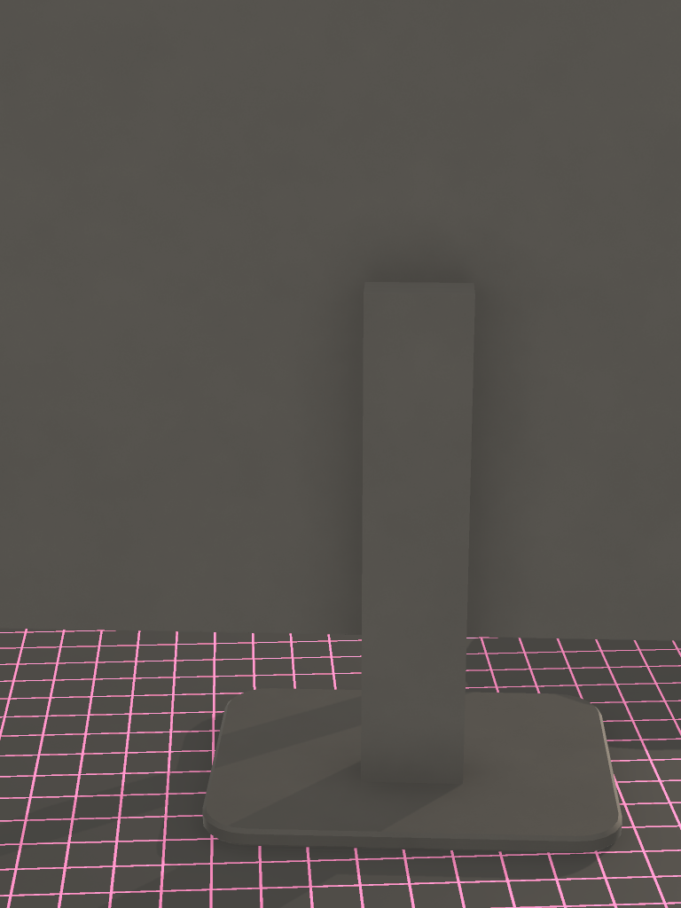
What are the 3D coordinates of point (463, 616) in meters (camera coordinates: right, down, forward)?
(0.064, 0.085, 0.985)

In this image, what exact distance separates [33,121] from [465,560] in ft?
1.02

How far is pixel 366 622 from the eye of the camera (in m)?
0.99

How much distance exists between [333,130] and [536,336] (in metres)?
0.15

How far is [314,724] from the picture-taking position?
1.08 metres

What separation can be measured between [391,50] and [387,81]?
0.048 feet

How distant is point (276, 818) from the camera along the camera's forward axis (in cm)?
98.0

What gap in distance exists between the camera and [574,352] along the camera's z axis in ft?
3.17

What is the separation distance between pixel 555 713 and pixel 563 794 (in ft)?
0.32

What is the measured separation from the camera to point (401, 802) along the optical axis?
997 mm

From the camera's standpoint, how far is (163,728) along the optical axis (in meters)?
1.10

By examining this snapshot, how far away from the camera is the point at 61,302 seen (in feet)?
3.18

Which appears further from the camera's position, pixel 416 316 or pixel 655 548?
pixel 655 548

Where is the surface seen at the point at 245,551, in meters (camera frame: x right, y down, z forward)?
(-0.051, 0.052, 1.007)

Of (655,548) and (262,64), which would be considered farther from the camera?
(655,548)

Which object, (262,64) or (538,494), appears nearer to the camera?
(262,64)

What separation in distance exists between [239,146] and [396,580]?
0.24 metres

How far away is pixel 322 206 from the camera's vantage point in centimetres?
94.6

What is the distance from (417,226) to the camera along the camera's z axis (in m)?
0.95

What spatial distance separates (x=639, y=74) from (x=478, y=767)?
38.1 centimetres

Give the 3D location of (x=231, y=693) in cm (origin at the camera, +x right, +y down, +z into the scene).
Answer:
(-6.6, 14.5, 114.4)
